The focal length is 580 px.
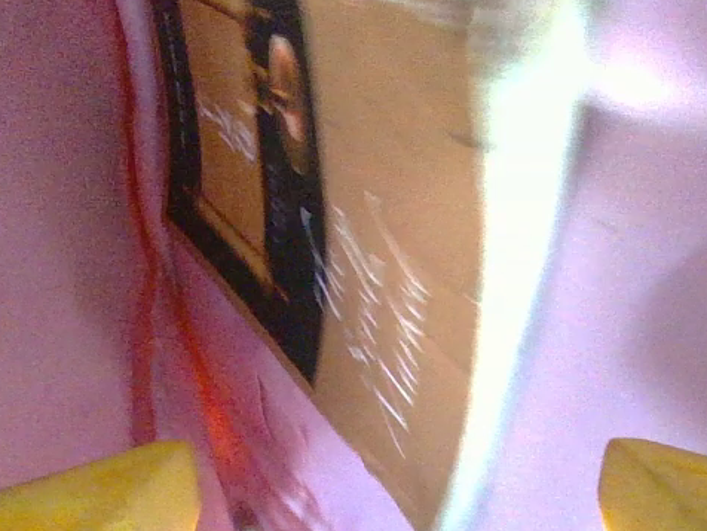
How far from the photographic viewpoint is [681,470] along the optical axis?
0.247 feet

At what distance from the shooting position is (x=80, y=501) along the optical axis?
0.07 m

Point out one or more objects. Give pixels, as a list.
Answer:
- brown book [360, 232]

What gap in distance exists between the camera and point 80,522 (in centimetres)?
6.9

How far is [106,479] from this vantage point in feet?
0.26

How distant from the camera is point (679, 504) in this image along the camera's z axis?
6.8 cm

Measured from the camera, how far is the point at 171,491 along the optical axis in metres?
0.09

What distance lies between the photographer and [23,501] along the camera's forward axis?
0.248ft
